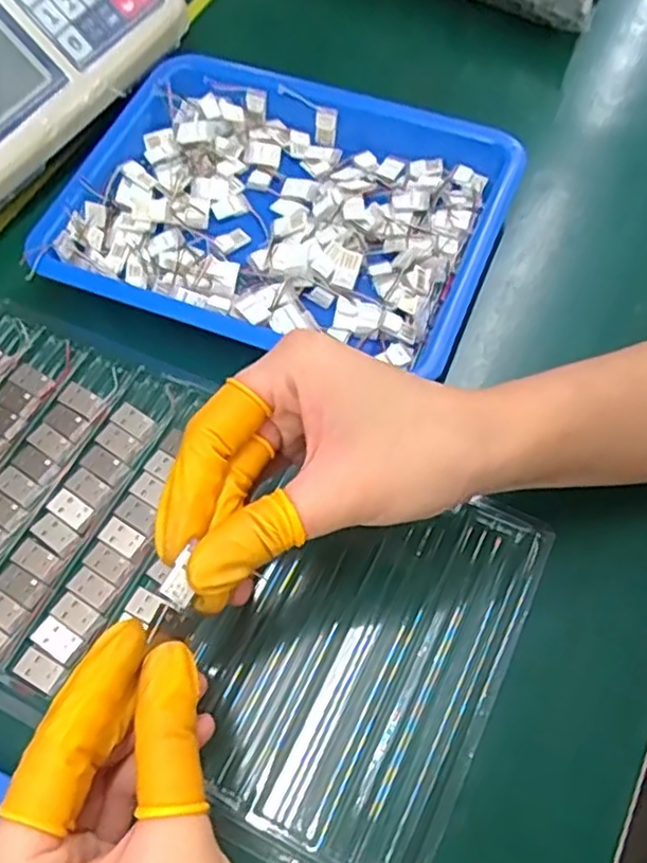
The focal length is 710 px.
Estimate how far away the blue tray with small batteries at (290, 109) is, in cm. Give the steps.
Opposite edges: (84, 161), (488, 268)
True size ≈ 21.5 cm
Size in pixels = √((488 − 84)² + (268 − 161)²) = 418 px
Depth = focal length × true size ÷ size in pixels = 710 × 21.5 ÷ 418 = 36.5 cm
